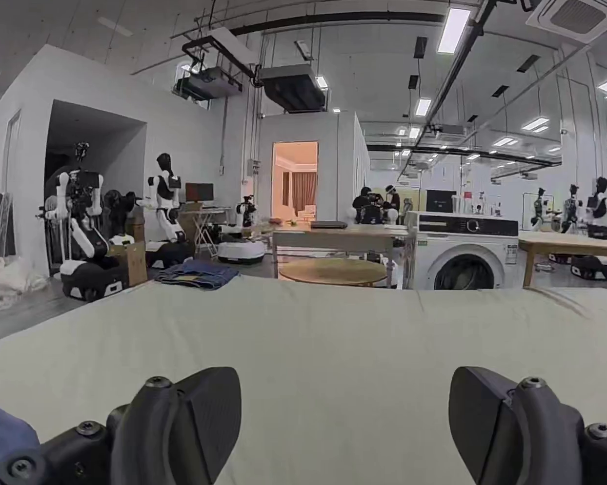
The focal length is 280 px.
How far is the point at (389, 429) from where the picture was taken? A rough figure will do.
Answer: Around 31 centimeters.
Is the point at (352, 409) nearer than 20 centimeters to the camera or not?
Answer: no
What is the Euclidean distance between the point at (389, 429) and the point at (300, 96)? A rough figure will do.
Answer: Roughly 602 centimeters in a straight line.
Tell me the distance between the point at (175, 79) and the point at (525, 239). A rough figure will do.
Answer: Somewhere around 670 centimeters.
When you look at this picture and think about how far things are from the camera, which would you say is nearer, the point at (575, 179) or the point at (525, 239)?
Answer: The nearer one is the point at (525, 239).
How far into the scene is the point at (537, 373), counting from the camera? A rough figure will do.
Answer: Looks like 36 centimeters.
